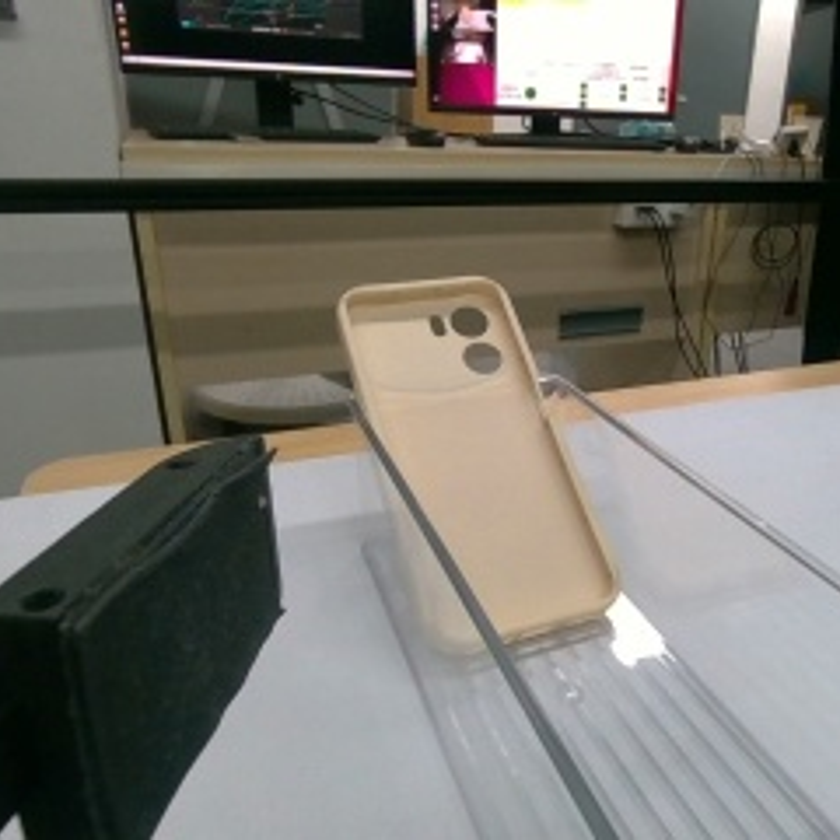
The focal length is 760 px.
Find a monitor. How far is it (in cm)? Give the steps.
Location: (544, 61)
Edge pixels: (428, 68), (677, 68)
Apparent size = 677 - 428 = 249 px
Real size ~ 61.9 cm
Depth = focal length * real size / apparent size = 760 * 61.9 / 249 = 188.9 cm
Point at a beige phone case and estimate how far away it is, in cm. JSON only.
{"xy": [428, 330], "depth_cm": 35.2}
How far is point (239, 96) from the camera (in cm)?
189.5
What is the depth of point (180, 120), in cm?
187.8
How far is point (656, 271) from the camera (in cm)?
172.6
